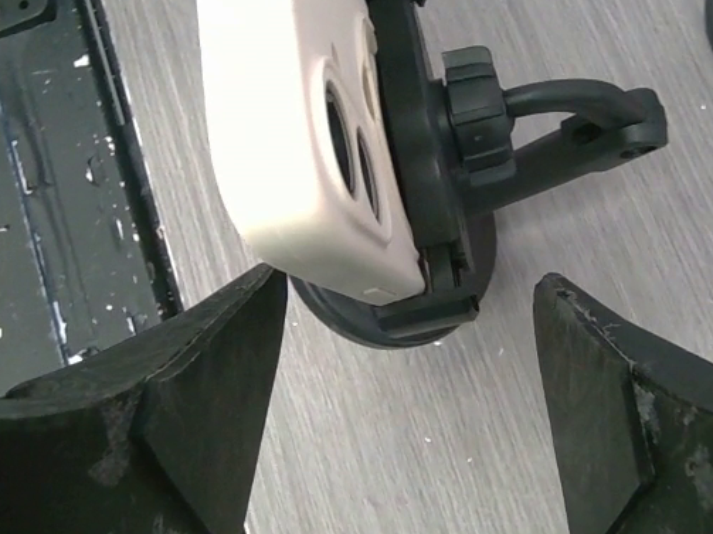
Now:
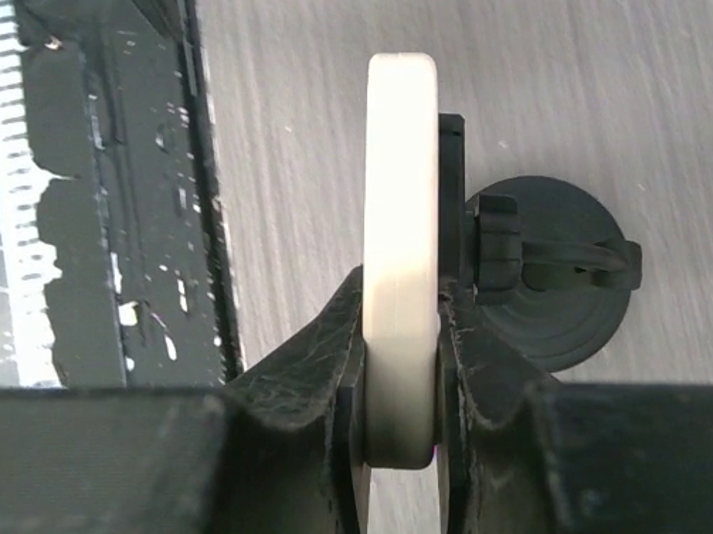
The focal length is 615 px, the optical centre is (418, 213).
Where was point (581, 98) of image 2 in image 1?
[521, 45]
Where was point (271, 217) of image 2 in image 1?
[215, 232]
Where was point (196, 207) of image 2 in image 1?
[135, 236]
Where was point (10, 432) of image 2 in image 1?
on the gripper
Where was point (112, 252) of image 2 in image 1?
[54, 301]
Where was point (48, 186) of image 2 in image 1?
out of view
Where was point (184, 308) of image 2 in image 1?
hidden
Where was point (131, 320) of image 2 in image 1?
hidden
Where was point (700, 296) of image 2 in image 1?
[694, 229]
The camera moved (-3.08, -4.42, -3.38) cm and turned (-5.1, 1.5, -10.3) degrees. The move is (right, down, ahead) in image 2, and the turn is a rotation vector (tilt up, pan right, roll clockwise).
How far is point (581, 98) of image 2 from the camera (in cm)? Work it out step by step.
Same point in image 1: (521, 45)
Lens distortion: small
With the camera's turn undone = (521, 45) rotated by (5.1, -1.5, 10.3) degrees = (541, 6)
Parallax in y = 6 - 98 = -92 px
Pixels from centre = 6 - 213 = -207 px
Depth = (focal length × move down - pixels from centre × move ahead) / parallax = (615 × (-4.42) - (-207) × (-3.38)) / (-92) = (-2718.3 - 699.66) / (-92) = -3417.96 / (-92) = 37.2 cm
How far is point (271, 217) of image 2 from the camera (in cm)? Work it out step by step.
Same point in image 1: (215, 232)
Lens distortion: small
With the camera's turn undone = (215, 232) rotated by (5.1, -1.5, 10.3) degrees = (201, 139)
Parallax in y = 139 - 217 = -78 px
Pixels from centre = 139 - 213 = -74 px
Depth = (focal length × move down - pixels from centre × move ahead) / parallax = (615 × (-4.42) - (-74) × (-3.38)) / (-78) = (-2718.3 - 250.12) / (-78) = -2968.42 / (-78) = 38.1 cm
